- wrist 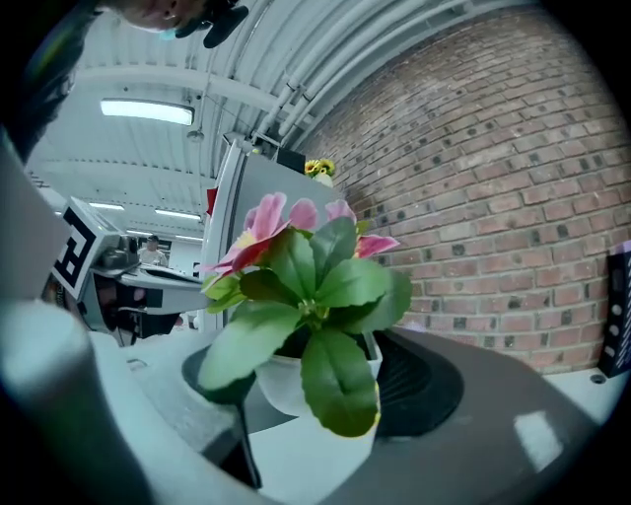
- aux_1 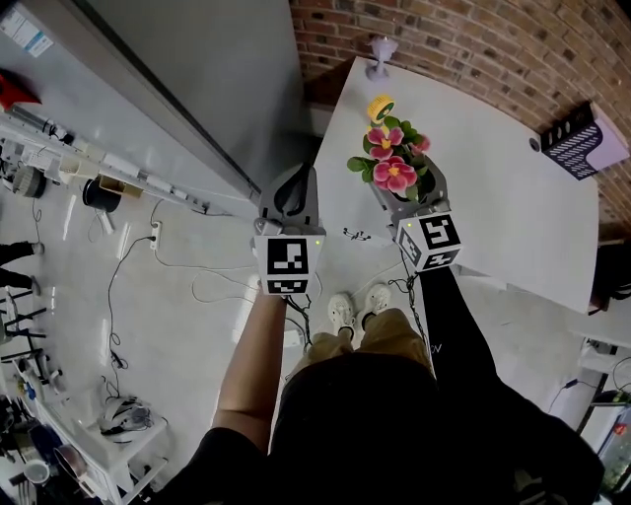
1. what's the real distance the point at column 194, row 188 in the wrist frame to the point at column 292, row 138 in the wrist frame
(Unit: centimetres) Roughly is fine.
242 centimetres
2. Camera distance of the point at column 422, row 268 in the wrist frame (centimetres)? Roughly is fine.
47 centimetres
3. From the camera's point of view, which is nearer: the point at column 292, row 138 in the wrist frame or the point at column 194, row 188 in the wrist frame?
The point at column 292, row 138 in the wrist frame
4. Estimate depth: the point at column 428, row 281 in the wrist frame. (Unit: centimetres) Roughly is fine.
44 centimetres
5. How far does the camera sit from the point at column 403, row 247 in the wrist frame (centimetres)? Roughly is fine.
53 centimetres
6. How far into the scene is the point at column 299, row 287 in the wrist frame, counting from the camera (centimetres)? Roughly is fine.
9 centimetres
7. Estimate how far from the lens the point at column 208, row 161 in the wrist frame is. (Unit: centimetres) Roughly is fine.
196 centimetres
